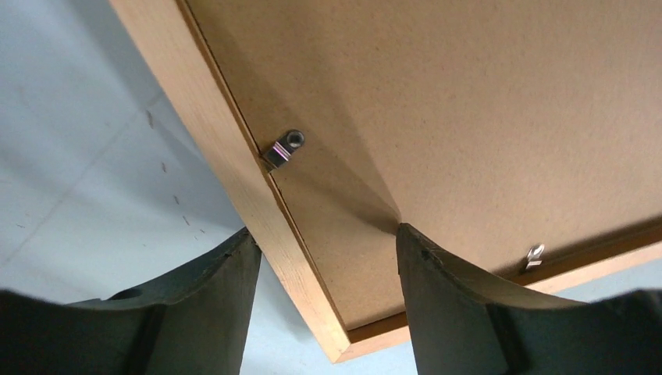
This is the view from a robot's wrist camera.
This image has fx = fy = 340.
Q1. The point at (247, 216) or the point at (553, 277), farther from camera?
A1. point at (553, 277)

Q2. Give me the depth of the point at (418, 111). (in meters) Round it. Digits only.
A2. 0.12

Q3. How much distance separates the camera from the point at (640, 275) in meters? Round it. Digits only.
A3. 0.23

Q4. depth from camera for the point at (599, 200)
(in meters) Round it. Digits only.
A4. 0.17

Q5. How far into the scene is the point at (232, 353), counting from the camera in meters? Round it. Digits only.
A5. 0.10

